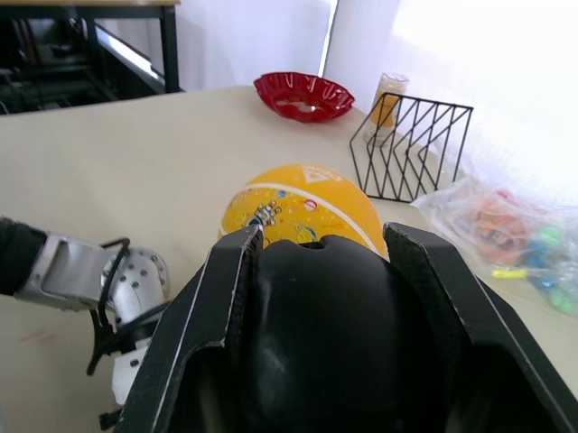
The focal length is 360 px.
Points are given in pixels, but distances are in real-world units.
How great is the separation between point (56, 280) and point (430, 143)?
2.381ft

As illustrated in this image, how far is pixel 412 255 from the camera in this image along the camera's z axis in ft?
0.25

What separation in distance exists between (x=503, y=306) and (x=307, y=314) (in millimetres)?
35

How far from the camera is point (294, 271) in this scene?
0.248ft

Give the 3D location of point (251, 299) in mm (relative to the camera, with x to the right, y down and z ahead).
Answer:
(-8, 18, 72)

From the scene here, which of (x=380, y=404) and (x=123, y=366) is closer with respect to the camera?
(x=380, y=404)

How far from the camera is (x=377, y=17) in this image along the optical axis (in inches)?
34.17

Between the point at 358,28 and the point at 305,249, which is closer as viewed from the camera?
the point at 305,249

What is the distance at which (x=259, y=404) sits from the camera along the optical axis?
0.201 ft

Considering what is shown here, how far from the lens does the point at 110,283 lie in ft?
1.01

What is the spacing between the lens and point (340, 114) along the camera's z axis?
0.80m

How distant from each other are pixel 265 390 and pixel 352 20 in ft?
3.39

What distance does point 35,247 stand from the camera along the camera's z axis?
0.973 feet

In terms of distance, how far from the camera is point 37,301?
0.982ft

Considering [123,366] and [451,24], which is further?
[451,24]

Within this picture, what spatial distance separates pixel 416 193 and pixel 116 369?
0.52 m

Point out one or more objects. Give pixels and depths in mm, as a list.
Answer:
- black knob handle (324, 343): 64 mm

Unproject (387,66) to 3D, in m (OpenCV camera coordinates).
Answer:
(0.245, -0.365, 0.876)
